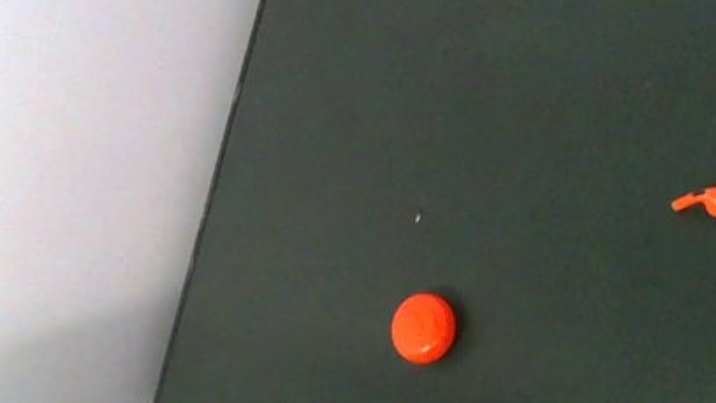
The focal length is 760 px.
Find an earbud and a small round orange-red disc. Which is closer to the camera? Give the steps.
Earbud: pixel (715, 197), depth ≈ 42.5 cm
Small round orange-red disc: pixel (424, 326), depth ≈ 52.9 cm
Depths: 42.5 < 52.9
Closer: earbud
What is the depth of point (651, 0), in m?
0.49
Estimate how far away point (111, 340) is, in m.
0.80
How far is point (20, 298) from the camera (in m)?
0.73
